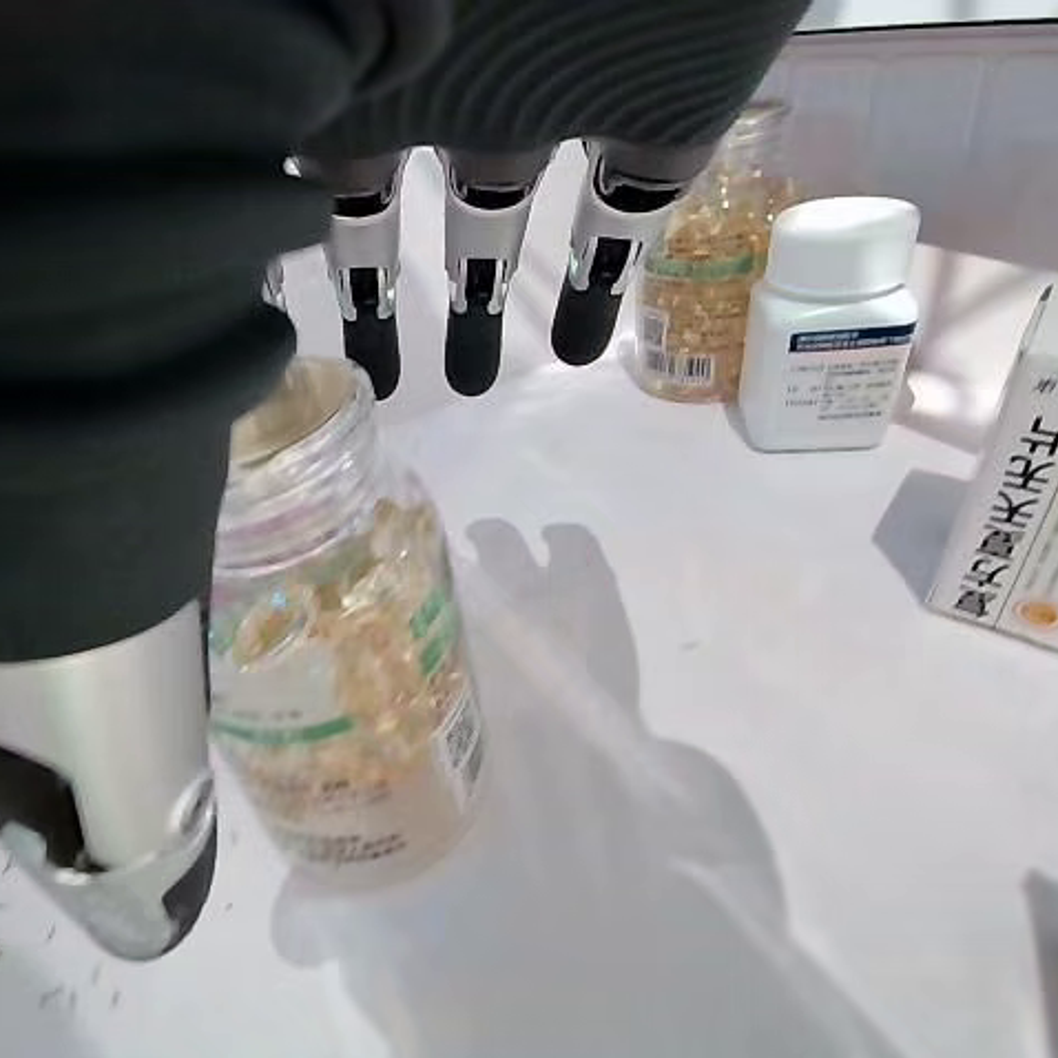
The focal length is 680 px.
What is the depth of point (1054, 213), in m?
0.207
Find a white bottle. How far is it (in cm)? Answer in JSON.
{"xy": [822, 308], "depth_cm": 19.8}
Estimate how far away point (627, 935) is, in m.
0.127
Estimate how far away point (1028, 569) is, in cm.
14.4
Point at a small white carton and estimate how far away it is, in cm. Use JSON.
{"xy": [1050, 485], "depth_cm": 13.4}
